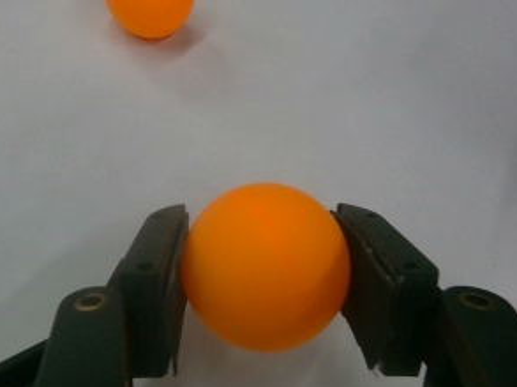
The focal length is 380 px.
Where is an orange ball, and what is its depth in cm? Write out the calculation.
Position in the image: (267, 251)
Endpoints: (182, 267), (348, 267)
Apparent size = 348 − 182 = 166 px
Actual size ≈ 3.3 cm
Depth = focal length × actual size ÷ apparent size = 380 × 3.3 ÷ 166 = 7.6 cm
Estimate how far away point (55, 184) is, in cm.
13.5
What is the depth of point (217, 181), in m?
0.147
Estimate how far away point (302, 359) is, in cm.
12.0
